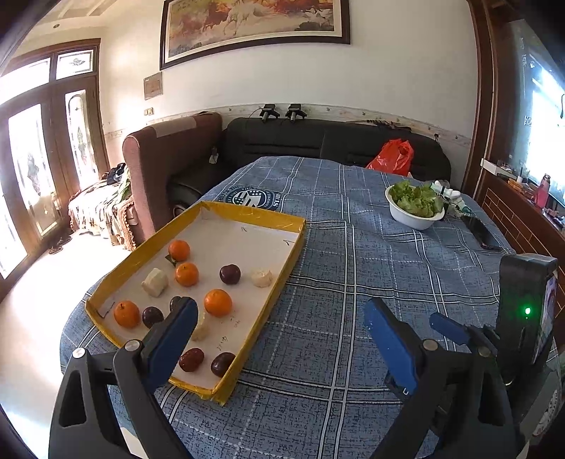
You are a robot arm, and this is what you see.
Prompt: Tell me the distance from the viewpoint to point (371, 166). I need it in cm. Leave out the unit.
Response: 117.2

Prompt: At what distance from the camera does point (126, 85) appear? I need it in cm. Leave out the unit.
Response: 168.1

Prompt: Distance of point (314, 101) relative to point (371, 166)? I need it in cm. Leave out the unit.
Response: 82.0

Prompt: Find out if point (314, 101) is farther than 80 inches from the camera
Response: no

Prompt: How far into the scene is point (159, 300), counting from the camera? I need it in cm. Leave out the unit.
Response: 26.2

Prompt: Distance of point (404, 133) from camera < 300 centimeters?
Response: yes

